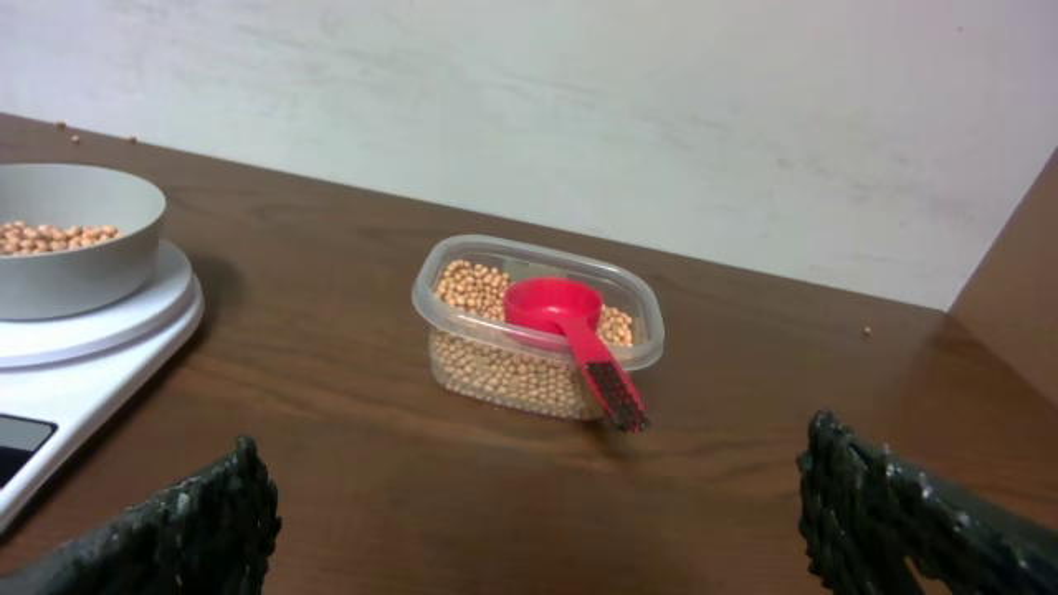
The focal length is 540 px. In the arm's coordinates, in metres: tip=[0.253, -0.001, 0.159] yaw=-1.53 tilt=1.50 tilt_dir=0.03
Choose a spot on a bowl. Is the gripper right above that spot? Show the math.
Bowl: pixel (57, 283)
Where the gripper would land: below the image
Offset right in the image ≈ -0.220 m
Offset up in the image ≈ 0.166 m
Image right, in the arm's axes = (cos(yaw), sin(yaw)) = (cos(-1.53), sin(-1.53)) = (0.041, -0.999)
Image up, in the arm's axes = (-sin(yaw), cos(yaw)) = (0.999, 0.041)
Move = offset right * image right + offset up * image up = -0.220 * (0.041, -0.999) + 0.166 * (0.999, 0.041) = (0.157, 0.227) m
Goal = tip + move = (0.253, -0.001) + (0.157, 0.227) = (0.410, 0.226) m
Length of the move = sqrt(0.157^2 + 0.227^2) = 0.276 m
Lined up (within 0.02 m)? 0.276 >= 0.02, so no
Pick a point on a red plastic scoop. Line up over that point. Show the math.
Red plastic scoop: pixel (552, 304)
Where the gripper would land: below the image
Offset right in the image ≈ 0.037 m
Offset up in the image ≈ 0.247 m
Image right, in the arm's axes = (cos(yaw), sin(yaw)) = (cos(-1.53), sin(-1.53)) = (0.041, -0.999)
Image up, in the arm's axes = (-sin(yaw), cos(yaw)) = (0.999, 0.041)
Move = offset right * image right + offset up * image up = 0.037 * (0.041, -0.999) + 0.247 * (0.999, 0.041) = (0.248, -0.027) m
Goal = tip + move = (0.253, -0.001) + (0.248, -0.027) = (0.501, -0.028) m
Length of the move = sqrt(0.248^2 + (-0.027)^2) = 0.249 m
Lined up before the move (within 0.02 m)? 0.249 >= 0.02, so no
